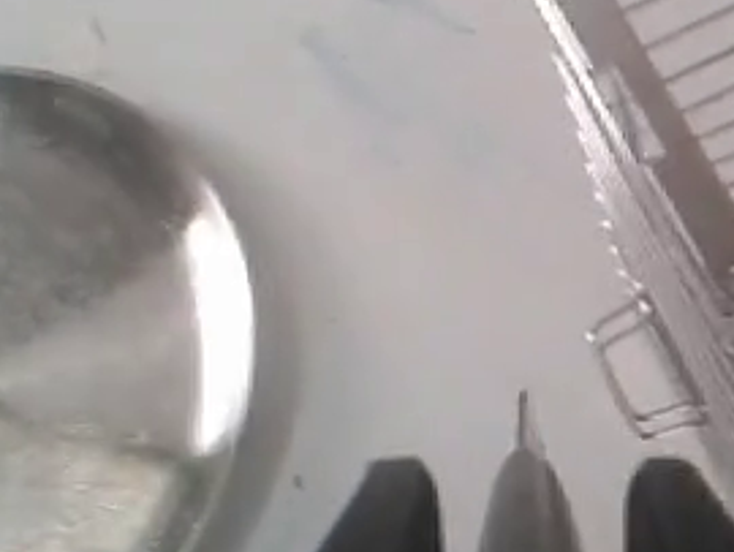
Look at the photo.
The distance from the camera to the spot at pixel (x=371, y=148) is 55 centimeters.
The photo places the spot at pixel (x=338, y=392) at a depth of 50 centimeters.
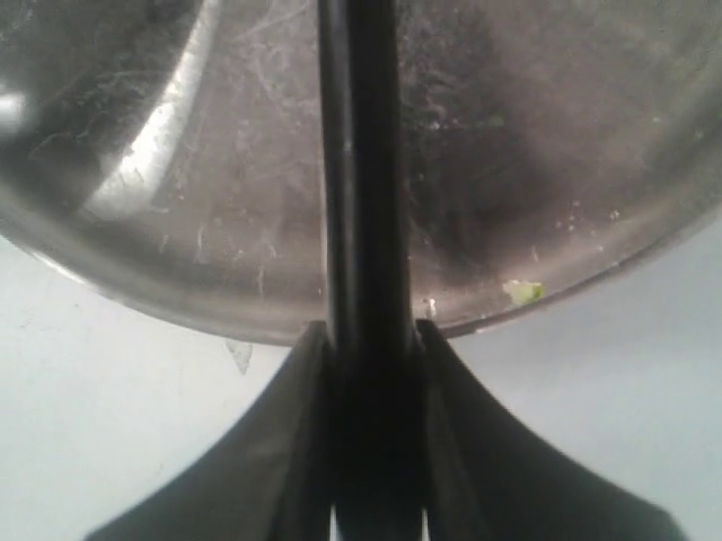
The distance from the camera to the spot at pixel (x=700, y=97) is 13 centimeters.
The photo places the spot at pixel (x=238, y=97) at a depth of 14 centimeters.
